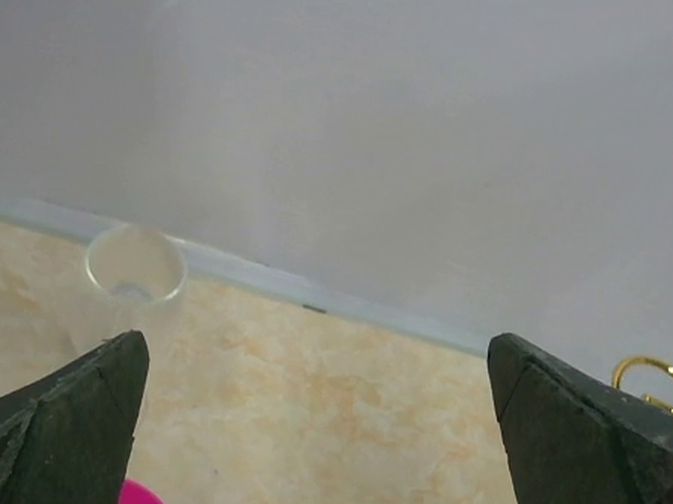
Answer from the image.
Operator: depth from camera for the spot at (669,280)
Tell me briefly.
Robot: 61 centimetres.
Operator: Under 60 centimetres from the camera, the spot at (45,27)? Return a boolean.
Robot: True
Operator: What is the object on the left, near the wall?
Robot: It is a clear, see-through cup.
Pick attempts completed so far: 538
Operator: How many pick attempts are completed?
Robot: 538 pick attempts
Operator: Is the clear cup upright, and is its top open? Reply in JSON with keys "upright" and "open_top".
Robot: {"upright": true, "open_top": true}
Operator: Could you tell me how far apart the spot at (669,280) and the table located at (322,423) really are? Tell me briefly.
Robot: The distance is about 38 centimetres.
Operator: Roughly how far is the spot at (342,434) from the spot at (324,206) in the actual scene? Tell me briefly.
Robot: It's about 21 centimetres.
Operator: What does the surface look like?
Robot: It is a beige and tan marble-patterned surface next to a plain grey-white wall.
